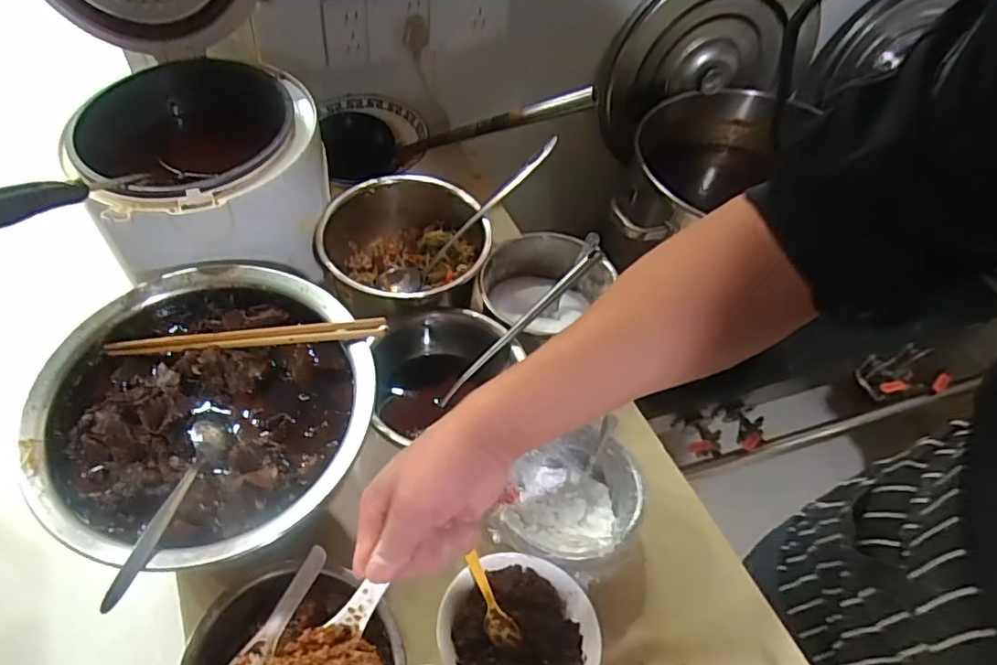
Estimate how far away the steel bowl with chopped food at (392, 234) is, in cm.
69.0
